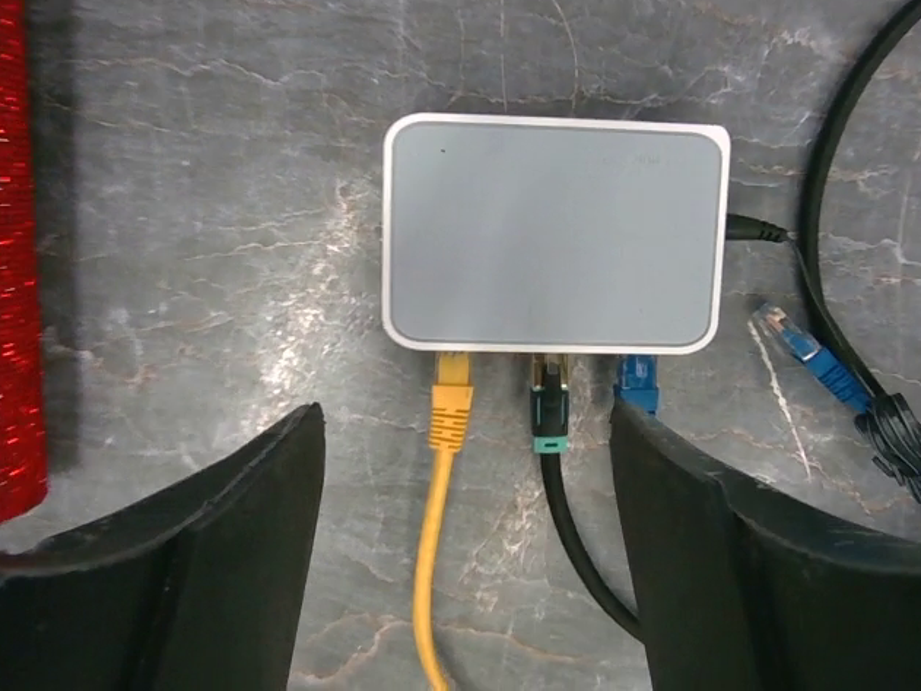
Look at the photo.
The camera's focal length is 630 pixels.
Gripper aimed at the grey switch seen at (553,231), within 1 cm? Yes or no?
no
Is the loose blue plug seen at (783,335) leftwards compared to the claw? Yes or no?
no
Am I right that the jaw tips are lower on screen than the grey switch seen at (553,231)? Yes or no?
yes
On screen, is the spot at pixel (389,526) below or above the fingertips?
below
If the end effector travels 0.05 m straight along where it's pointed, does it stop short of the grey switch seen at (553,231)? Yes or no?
yes
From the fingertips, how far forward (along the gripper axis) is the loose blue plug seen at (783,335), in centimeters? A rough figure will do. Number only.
6
